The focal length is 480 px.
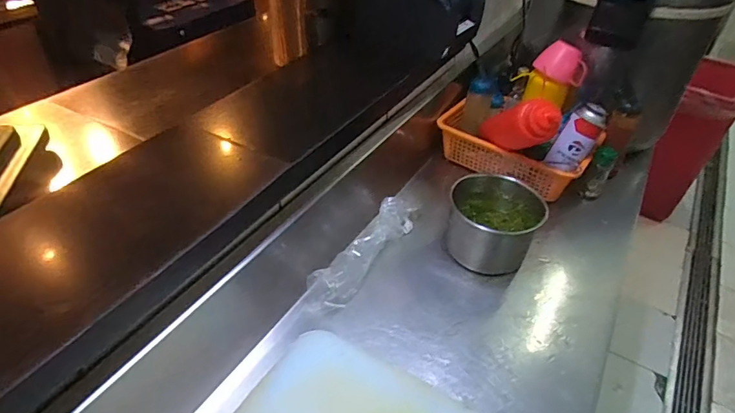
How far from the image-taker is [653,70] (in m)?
0.853

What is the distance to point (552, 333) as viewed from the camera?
0.695 meters

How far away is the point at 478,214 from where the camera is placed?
0.793m

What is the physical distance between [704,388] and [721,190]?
0.959 meters

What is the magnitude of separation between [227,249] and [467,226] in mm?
365

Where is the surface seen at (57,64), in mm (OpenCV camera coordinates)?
(-1299, -593, 1997)

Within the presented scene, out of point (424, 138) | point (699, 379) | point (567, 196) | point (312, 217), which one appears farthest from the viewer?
point (699, 379)

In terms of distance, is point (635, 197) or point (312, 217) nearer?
point (312, 217)

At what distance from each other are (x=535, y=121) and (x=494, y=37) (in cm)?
55.3

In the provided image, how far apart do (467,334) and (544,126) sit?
0.356 metres

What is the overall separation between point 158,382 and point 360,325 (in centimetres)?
27.1

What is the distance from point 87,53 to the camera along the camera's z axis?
6.867ft

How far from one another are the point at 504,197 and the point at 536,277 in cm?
14.5

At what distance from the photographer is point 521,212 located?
79.7 centimetres

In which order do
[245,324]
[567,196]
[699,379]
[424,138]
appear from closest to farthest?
1. [245,324]
2. [567,196]
3. [424,138]
4. [699,379]

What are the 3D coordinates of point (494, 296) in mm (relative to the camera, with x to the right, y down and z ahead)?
(200, 142, 752)

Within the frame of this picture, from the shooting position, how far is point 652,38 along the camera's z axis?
2.693 ft

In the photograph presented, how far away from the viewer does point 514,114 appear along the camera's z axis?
818 millimetres

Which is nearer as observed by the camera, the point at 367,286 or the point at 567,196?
the point at 367,286

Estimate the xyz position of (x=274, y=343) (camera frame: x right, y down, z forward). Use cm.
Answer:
(-13.2, 19.4, 67.5)

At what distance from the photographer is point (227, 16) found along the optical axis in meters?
2.367

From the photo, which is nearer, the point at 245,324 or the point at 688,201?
the point at 245,324

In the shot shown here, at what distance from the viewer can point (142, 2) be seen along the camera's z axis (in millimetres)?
2189
